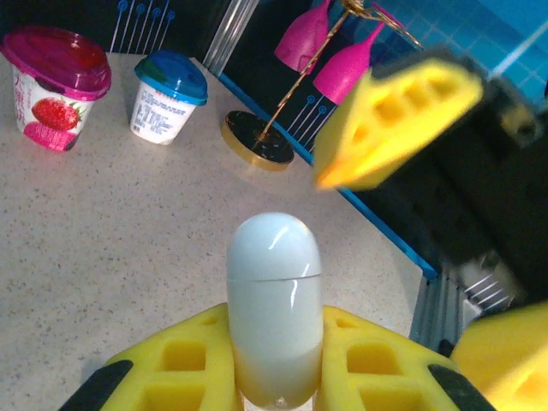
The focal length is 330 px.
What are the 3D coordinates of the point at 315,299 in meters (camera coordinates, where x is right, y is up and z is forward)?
(0.008, -0.019, 0.068)

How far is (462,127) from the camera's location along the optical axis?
0.141 metres

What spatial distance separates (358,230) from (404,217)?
15.2 centimetres

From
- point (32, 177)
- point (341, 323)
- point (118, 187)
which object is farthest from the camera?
point (118, 187)

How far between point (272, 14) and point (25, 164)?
0.596 metres

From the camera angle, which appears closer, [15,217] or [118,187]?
[15,217]

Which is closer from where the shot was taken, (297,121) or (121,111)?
(121,111)

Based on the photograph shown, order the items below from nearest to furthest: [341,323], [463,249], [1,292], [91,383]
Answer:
[91,383], [341,323], [463,249], [1,292]

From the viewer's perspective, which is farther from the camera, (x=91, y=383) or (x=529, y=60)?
(x=529, y=60)

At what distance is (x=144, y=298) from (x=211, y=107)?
445 millimetres

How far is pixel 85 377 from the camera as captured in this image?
25.6cm

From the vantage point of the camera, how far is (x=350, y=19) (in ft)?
2.167

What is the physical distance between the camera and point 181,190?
1.500 ft

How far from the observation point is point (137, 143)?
0.473 metres

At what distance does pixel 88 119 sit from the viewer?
451 mm

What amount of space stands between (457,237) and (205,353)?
0.128m

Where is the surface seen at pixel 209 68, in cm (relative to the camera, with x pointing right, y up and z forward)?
(-15.9, 33.6, 81.9)

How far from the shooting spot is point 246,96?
32.10 inches

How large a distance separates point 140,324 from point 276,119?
608 mm

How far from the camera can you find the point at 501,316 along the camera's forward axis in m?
0.125

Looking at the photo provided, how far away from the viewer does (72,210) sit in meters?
0.347

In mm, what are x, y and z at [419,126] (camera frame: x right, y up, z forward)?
(46, 25, 105)

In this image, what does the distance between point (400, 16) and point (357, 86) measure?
63.7 centimetres
